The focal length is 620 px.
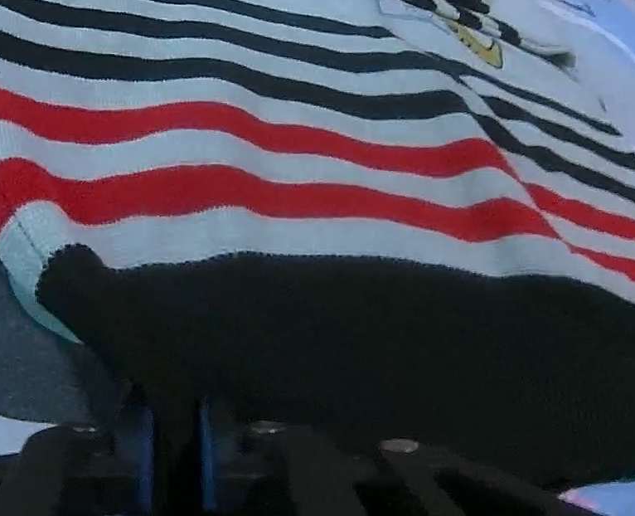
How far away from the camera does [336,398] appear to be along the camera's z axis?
177 millimetres

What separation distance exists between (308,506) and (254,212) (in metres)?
0.138

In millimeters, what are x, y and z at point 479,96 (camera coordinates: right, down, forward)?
(98, -92, 346)

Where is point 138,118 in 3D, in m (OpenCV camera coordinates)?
(-0.062, -0.050, 0.207)

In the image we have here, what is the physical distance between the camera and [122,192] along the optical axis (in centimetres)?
18.4

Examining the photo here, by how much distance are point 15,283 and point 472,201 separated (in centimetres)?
18.9

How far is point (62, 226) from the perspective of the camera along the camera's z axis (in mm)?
161

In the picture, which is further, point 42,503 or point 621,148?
point 621,148

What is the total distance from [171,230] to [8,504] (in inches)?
4.85

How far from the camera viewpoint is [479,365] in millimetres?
210

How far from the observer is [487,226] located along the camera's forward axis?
10.10 inches

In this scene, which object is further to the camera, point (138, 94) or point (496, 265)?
point (496, 265)

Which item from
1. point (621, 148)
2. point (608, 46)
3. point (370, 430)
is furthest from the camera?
point (608, 46)

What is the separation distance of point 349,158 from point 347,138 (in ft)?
0.040

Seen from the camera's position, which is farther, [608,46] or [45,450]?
[608,46]

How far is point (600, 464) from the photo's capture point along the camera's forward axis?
213 millimetres

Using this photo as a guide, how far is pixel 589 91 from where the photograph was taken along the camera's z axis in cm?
46.0

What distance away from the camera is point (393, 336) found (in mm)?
200

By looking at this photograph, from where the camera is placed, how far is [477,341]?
217mm

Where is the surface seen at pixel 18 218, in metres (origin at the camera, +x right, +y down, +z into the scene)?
(-0.081, -0.011, 0.154)

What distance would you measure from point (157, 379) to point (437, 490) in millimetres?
74

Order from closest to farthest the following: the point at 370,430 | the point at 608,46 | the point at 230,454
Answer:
the point at 230,454
the point at 370,430
the point at 608,46

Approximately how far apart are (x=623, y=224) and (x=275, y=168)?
0.234 meters
